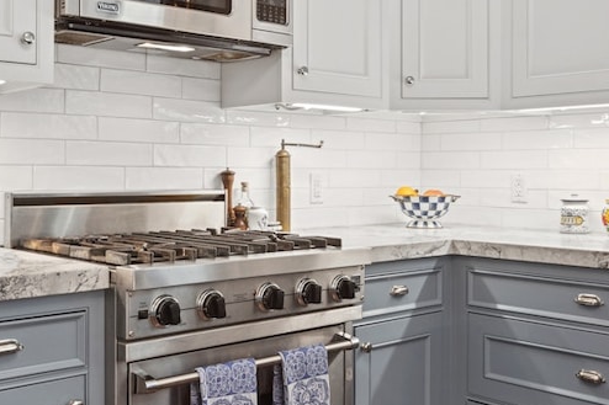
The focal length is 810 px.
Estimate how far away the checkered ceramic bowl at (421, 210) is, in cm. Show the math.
Endpoints: (392, 200), (459, 196)
Real span: about 26.2 cm
Apparent span = sqrt((459 - 392)^2 + (200 - 196)^2) = 67 px
Depth = focal length * real span / apparent span = 810 * 26.2 / 67 = 316.7 cm
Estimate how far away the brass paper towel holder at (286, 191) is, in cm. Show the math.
Endpoints: (319, 141), (284, 233)
Real span: about 36.5 cm
Apparent span = sqrt((319 - 284)^2 + (233 - 141)^2) = 98 px
Depth = focal length * real span / apparent span = 810 * 36.5 / 98 = 301.7 cm
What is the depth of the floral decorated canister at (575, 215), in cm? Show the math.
Endpoints: (573, 196), (573, 234)
Real span: about 14.2 cm
Apparent span = 234 - 196 = 38 px
Depth = focal length * real span / apparent span = 810 * 14.2 / 38 = 302.7 cm
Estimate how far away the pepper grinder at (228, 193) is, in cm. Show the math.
Endpoints: (227, 168), (227, 227)
Real span: about 20.9 cm
Apparent span = 227 - 168 = 59 px
Depth = focal length * real span / apparent span = 810 * 20.9 / 59 = 286.9 cm
